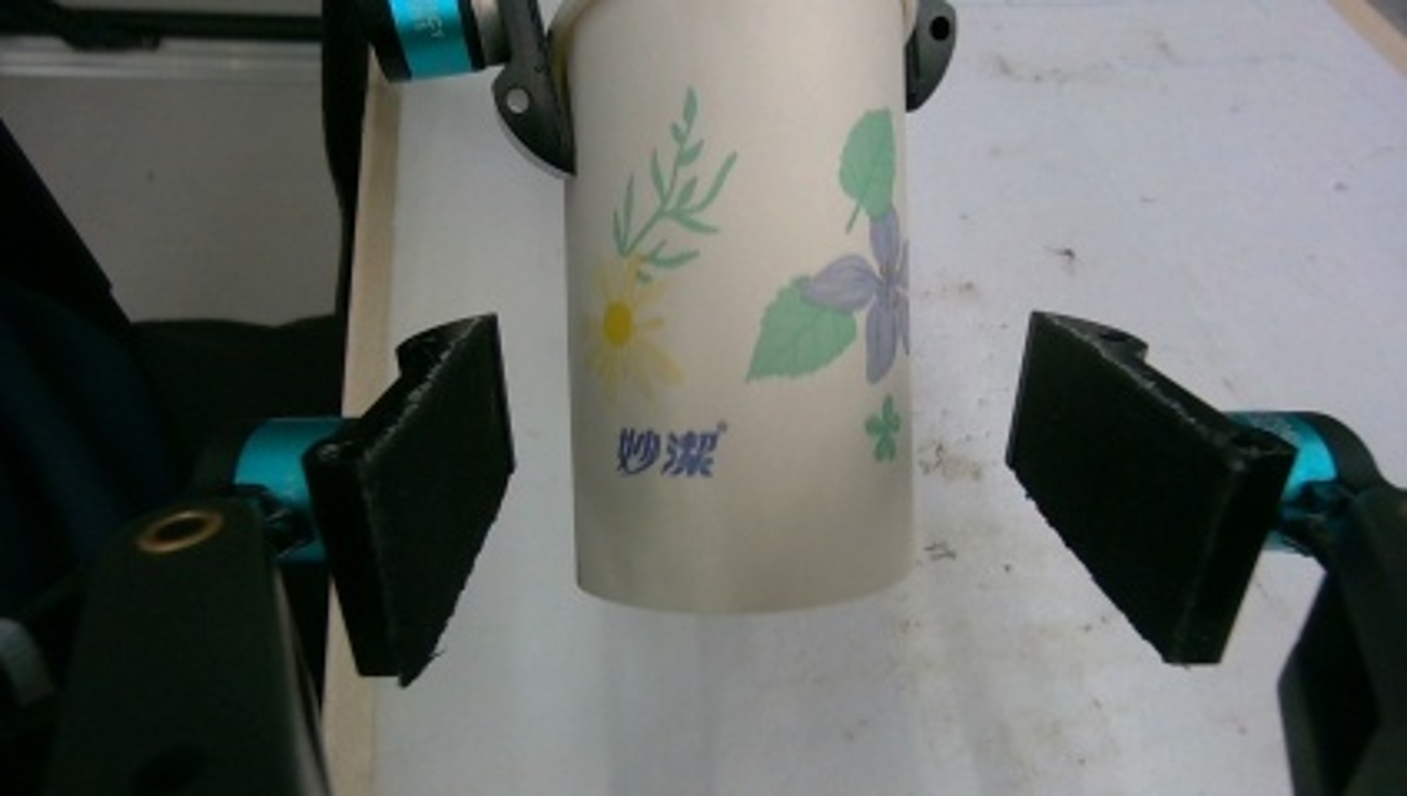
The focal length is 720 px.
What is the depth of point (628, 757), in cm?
18.2
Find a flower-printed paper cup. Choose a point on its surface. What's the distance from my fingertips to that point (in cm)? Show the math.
Where the fingertips would meet: at (760, 439), depth ~ 11.2 cm
Flower-printed paper cup: at (741, 213), depth ~ 8.8 cm
Forward = object depth - fingertip depth = 8.8 - 11.2 = -2.4 cm
Right of the fingertips ~ -0.4 cm
Down from the fingertips ~ -2.9 cm
Distance = sqrt(forward**2 + right**2 + down**2) = sqrt((-2.4)**2 + (-0.4)**2 + (-2.9)**2) = 3.8 cm
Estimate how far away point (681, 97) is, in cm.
8.9
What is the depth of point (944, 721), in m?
0.193
